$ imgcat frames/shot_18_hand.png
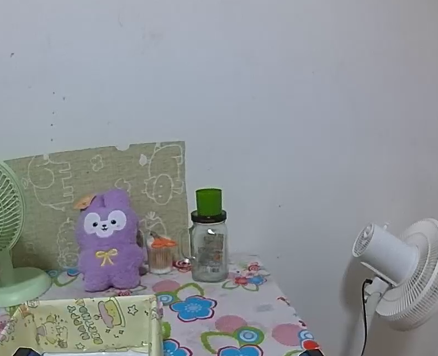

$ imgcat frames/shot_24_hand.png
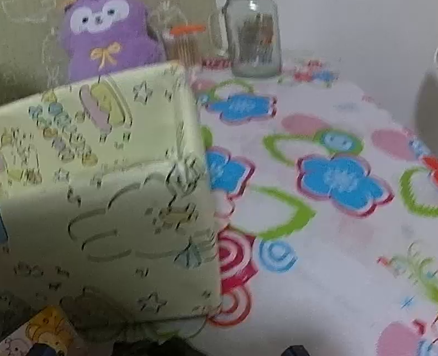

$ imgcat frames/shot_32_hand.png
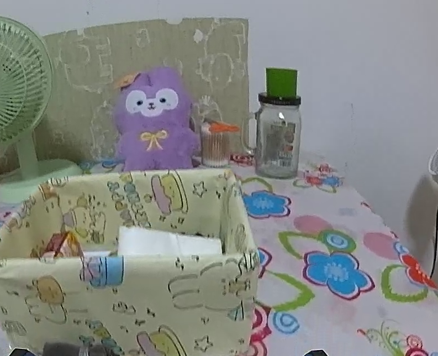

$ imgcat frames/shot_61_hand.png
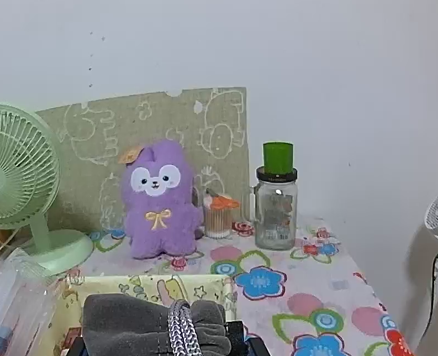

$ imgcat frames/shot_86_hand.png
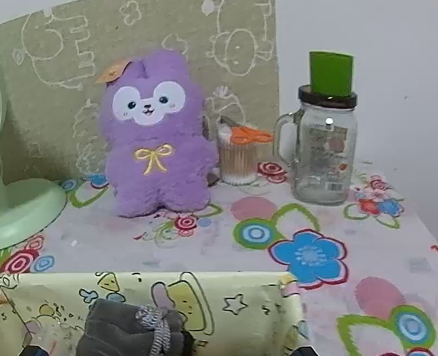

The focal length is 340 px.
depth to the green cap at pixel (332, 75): 358 mm.
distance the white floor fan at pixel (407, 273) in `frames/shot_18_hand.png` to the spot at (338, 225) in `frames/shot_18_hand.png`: 233 mm.
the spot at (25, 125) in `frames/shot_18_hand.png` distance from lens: 693 mm.
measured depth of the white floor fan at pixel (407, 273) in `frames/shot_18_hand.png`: 705 mm.
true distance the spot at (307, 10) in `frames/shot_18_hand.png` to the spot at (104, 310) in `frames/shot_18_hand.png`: 813 mm.
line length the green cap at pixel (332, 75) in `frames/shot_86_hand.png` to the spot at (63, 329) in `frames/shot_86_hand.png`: 356 mm.
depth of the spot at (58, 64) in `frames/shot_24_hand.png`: 554 mm.
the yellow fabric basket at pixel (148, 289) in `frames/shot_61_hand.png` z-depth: 353 mm.
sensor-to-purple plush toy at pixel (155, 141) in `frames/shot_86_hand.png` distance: 394 mm.
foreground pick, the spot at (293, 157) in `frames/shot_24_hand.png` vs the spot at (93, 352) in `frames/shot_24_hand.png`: The spot at (93, 352) in `frames/shot_24_hand.png`.
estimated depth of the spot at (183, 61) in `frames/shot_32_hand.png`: 639 mm.
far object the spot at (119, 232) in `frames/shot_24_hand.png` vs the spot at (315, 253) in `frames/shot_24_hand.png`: The spot at (315, 253) in `frames/shot_24_hand.png`.
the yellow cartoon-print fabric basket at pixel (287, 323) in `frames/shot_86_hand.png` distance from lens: 153 mm.
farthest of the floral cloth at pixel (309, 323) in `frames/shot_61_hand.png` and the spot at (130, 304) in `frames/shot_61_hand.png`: The floral cloth at pixel (309, 323) in `frames/shot_61_hand.png`.
